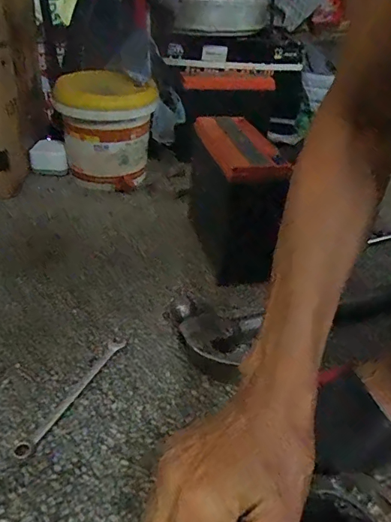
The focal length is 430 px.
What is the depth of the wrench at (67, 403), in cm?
41.8
